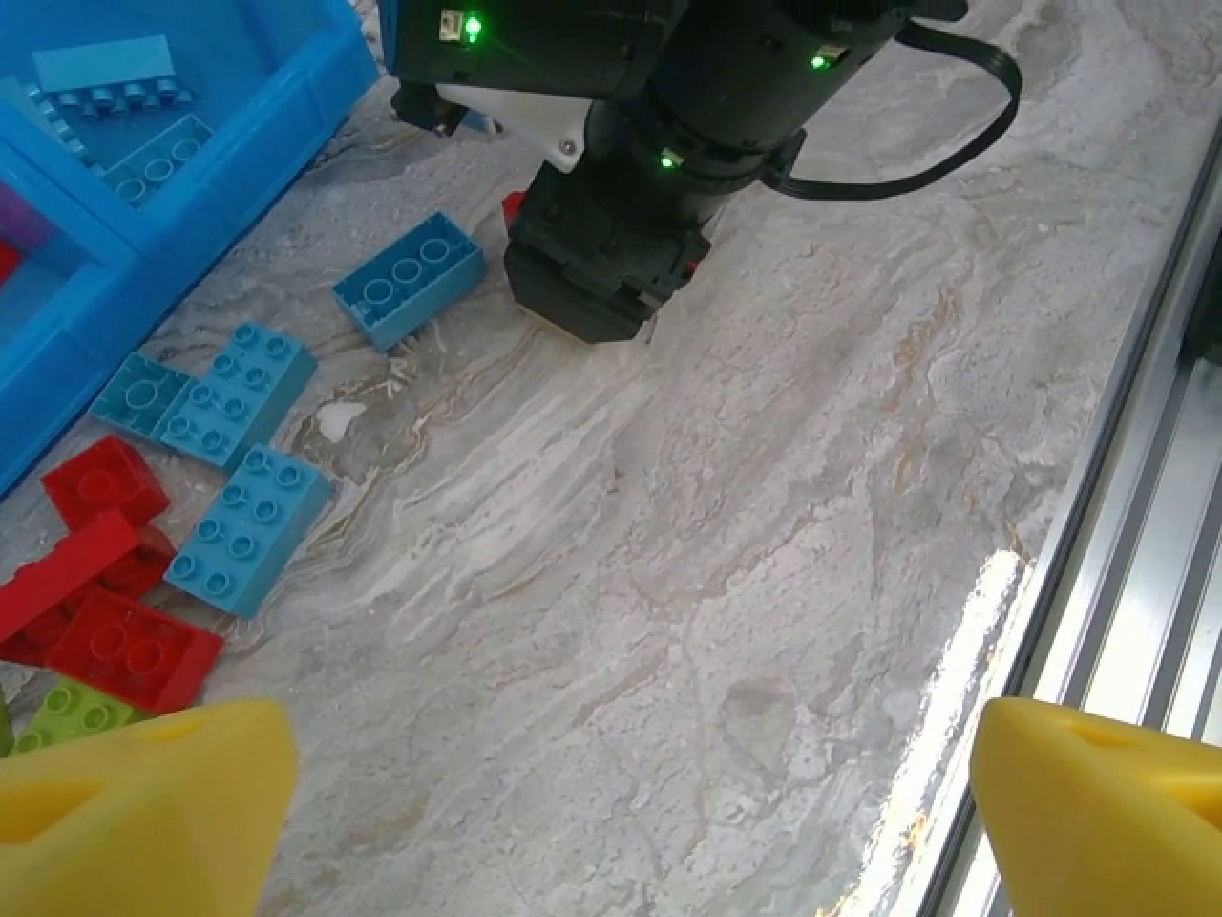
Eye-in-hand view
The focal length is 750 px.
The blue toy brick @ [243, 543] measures 3.6 centimeters across.
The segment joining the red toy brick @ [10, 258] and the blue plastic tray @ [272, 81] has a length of 15.6 centimeters.
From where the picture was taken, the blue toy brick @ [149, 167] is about 35.4 centimeters away.
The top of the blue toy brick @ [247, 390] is 2.4 centimeters above the table.
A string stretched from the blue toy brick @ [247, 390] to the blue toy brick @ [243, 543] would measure 6.9 centimeters.
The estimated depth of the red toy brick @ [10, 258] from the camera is 35.5 centimeters.
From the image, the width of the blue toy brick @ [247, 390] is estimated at 3.5 centimeters.
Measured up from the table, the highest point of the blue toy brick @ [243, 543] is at 2.4 centimeters.
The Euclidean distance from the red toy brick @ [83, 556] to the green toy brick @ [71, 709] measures 5.5 centimeters.
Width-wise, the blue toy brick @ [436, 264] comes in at 3.7 centimeters.
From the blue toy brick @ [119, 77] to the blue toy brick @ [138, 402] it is 17.7 centimeters.
